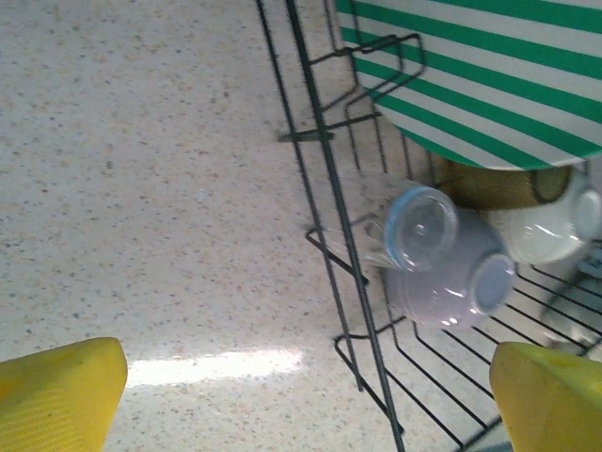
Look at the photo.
Give me the range from the camera to point [378, 389].
a. 37.5 centimeters b. 18.9 centimeters
Answer: a
Please report the distance between the lens and point [117, 364].
a. 42.2 centimeters b. 19.6 centimeters c. 9.1 centimeters
Answer: c
What's the depth of point [140, 347] in this frame?
a. 41.6 centimeters b. 26.9 centimeters c. 64.4 centimeters
Answer: b
quick q: point [337, 390] farther from cam than point [217, 326]?
a. Yes b. No
Answer: a
